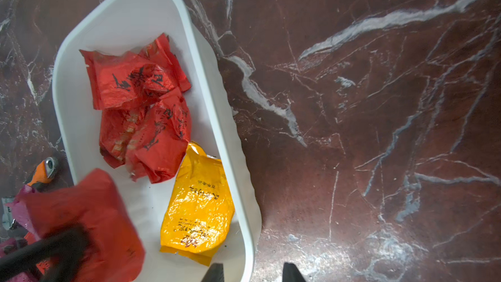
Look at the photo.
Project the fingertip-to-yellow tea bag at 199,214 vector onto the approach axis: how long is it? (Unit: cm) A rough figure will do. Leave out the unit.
8
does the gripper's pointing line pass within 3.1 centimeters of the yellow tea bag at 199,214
Nope
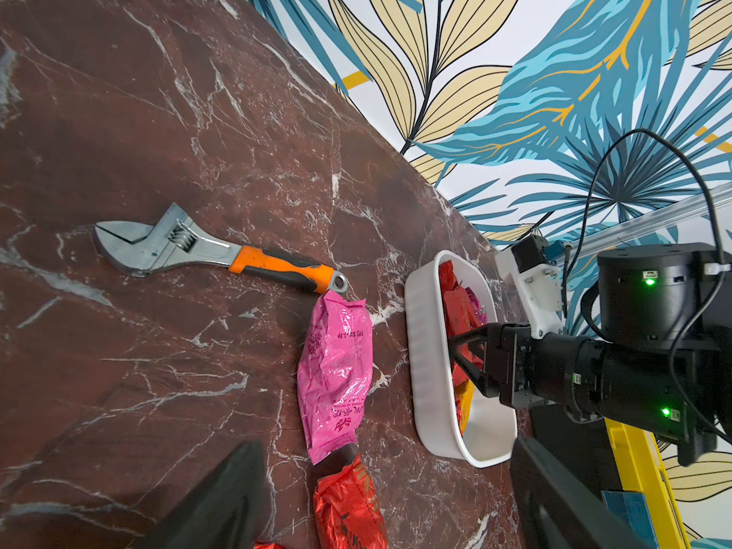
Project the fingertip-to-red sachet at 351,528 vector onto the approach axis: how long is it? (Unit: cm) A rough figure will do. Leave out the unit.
7
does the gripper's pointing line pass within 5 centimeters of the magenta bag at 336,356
Nope
